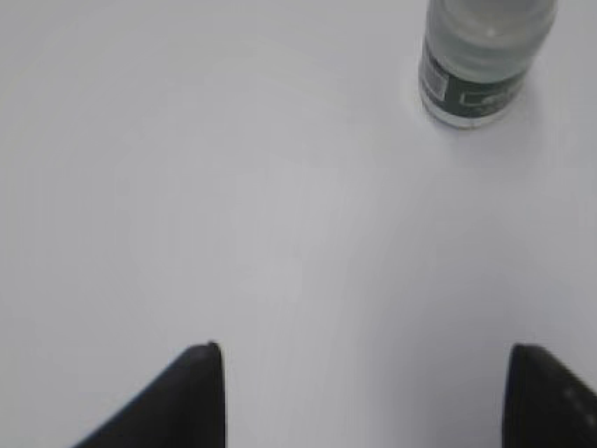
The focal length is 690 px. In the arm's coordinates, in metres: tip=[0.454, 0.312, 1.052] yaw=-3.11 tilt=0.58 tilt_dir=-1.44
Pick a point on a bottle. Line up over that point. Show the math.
Bottle: at (491, 10)
Going straight down, the gripper lands at: (386, 371)
Error right in the picture ≈ 0.048 m
Error up in the picture ≈ 0.154 m
Picture right, in the arm's axes = (cos(yaw), sin(yaw)) = (cos(-3.11), sin(-3.11)) = (-1.000, -0.032)
Picture up, in the arm's axes = (-sin(yaw), cos(yaw)) = (0.032, -1.000)
Move = error right × picture right + error up × picture up = 0.048 × (-1.000, -0.032) + 0.154 × (0.032, -1.000) = (-0.043, -0.156) m
Goal = tip + move = (0.454, 0.312) + (-0.043, -0.156) = (0.411, 0.156) m
Distance to move = √((-0.043)² + (-0.156)²) = 0.162 m
Lined up before moving (within 0.02 m)? 0.162 ≥ 0.02, so no
